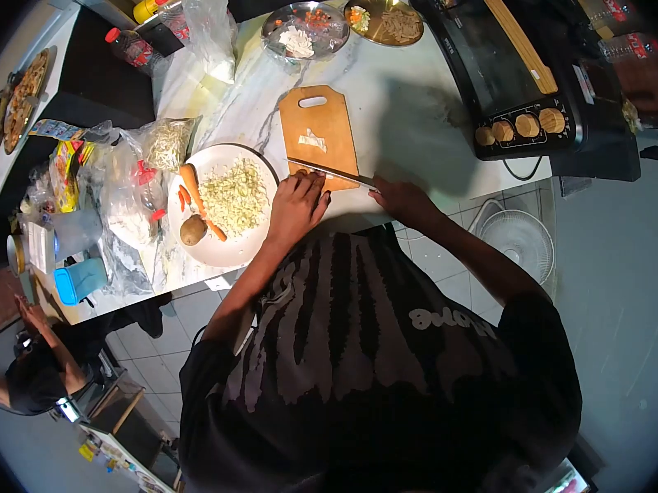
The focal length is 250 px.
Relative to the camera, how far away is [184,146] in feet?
1.427

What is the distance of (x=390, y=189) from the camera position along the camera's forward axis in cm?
44.6

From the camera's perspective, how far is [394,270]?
0.328 m

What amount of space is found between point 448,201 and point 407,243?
98.0 centimetres

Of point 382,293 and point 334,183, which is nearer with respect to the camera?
point 382,293

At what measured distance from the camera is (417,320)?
0.736ft

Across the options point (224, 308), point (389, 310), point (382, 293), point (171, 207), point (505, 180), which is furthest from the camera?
point (505, 180)

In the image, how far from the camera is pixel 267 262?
0.450 meters

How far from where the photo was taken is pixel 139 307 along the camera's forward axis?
1.101 m

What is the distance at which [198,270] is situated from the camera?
20.75 inches

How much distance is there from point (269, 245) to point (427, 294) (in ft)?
0.981

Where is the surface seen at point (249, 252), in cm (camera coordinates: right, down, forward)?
(-16.7, 1.3, 51.6)

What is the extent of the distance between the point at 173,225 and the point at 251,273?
238 mm

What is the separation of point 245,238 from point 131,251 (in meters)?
0.337

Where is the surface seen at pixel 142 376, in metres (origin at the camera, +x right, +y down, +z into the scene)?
(-1.699, 1.159, 1.598)

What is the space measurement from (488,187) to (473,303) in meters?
1.367

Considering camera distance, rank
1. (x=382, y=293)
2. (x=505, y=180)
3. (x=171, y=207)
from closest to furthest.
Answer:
(x=382, y=293), (x=171, y=207), (x=505, y=180)

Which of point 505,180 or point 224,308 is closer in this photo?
point 224,308

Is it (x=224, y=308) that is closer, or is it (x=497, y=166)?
(x=224, y=308)

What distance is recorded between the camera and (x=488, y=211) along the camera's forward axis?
145.4cm

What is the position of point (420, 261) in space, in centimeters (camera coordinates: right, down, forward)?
(57.5, 9.0, 152.1)

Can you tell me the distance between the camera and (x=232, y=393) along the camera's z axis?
0.644 feet

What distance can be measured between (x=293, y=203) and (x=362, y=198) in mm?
154
